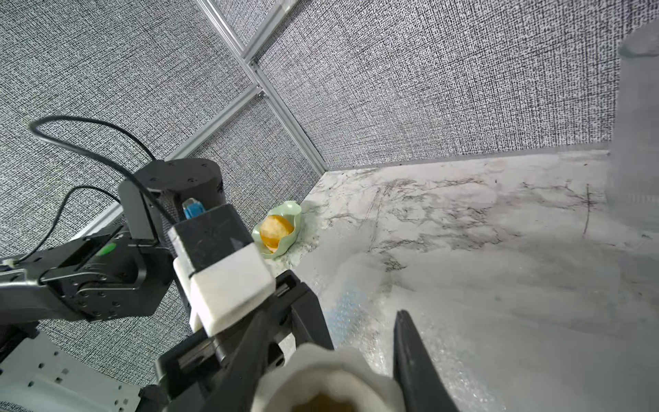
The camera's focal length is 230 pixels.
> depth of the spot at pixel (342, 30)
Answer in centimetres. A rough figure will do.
53cm.
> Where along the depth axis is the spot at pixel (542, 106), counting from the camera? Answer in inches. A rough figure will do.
15in.
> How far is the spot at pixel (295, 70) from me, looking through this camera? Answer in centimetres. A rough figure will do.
70cm.
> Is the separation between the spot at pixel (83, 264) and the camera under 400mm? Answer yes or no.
Yes.
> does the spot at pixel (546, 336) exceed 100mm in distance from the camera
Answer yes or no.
Yes.
